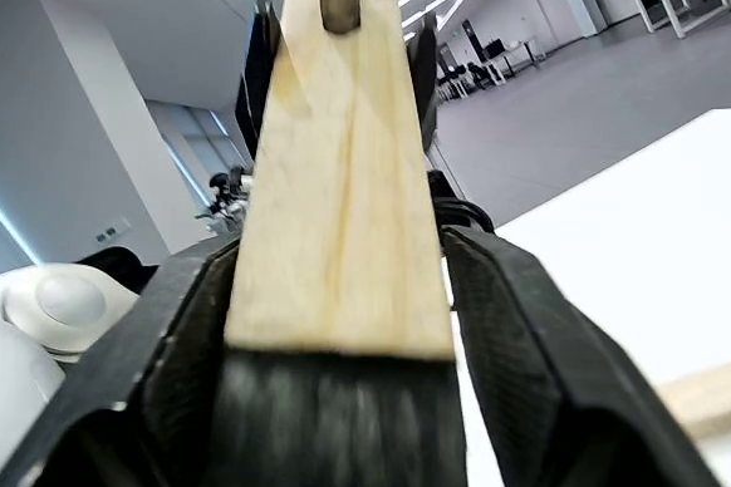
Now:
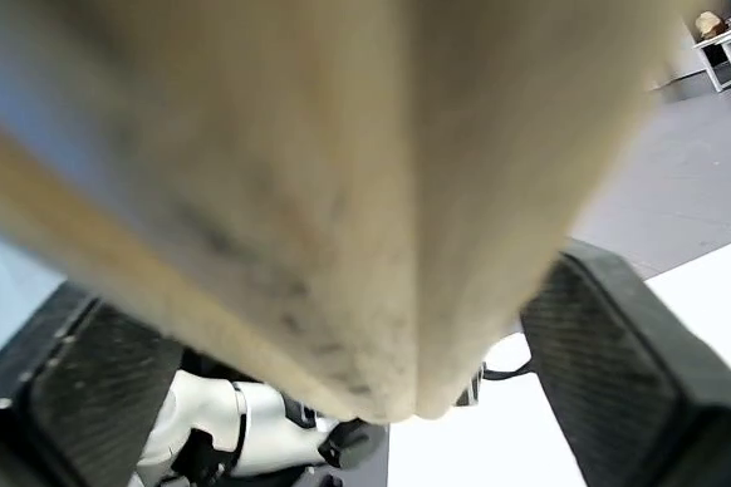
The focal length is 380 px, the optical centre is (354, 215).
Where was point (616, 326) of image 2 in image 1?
on the gripper
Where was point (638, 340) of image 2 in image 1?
on the gripper
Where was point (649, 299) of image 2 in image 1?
on the gripper
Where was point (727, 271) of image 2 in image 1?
[664, 162]
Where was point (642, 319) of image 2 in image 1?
on the gripper
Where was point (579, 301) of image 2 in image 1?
on the gripper
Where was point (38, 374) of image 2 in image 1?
on the gripper
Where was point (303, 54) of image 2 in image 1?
out of view
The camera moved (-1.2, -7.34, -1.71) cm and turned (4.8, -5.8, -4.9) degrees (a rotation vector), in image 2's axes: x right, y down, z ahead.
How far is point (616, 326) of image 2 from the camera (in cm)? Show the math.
Match in image 1: it moves with the camera, so can't triangulate
Depth ≈ 5.6 cm
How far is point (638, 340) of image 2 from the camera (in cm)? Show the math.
Match in image 1: it moves with the camera, so can't triangulate
Depth ≈ 5.4 cm
